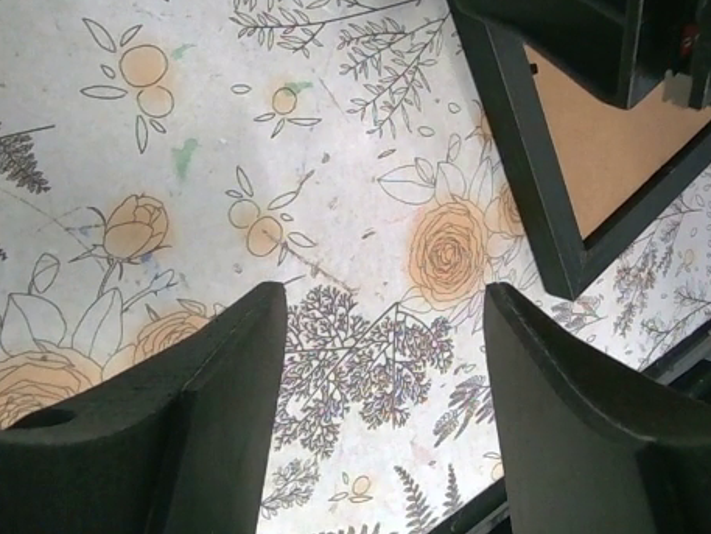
Tell me whether the brown backing board @ [615, 144] sits left of the fingers. no
How far must you still advance to be level with the brown backing board @ [615, 144]? 4.9 inches
